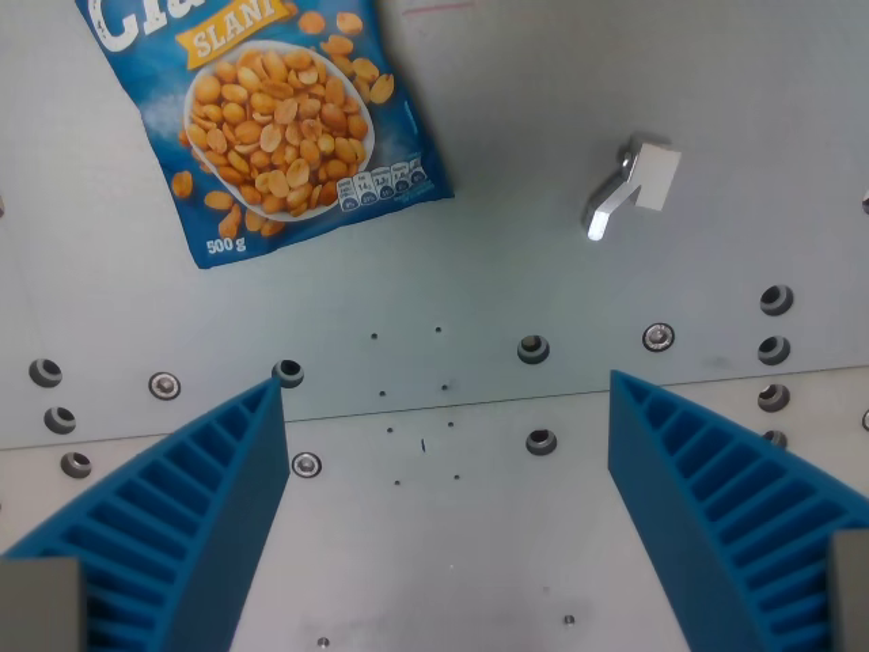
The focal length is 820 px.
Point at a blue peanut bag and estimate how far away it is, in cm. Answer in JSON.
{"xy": [288, 136], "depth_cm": 32.2}
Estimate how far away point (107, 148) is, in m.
0.329
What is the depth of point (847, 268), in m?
0.354
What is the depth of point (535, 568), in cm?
41.8
